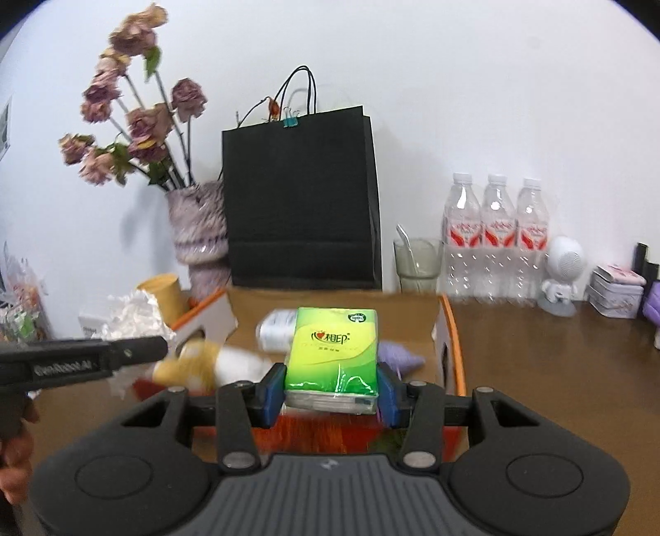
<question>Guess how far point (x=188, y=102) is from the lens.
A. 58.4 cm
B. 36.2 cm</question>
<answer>B.</answer>
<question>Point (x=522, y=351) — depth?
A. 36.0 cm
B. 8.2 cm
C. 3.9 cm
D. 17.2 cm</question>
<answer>A.</answer>
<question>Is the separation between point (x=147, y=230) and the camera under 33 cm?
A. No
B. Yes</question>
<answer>A.</answer>
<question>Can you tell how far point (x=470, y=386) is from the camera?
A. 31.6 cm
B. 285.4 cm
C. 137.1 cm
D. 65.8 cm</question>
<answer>A.</answer>
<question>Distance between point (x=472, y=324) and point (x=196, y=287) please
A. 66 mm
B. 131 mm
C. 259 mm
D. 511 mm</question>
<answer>D.</answer>
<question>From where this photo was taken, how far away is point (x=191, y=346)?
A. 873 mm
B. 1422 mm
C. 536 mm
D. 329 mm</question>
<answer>D.</answer>
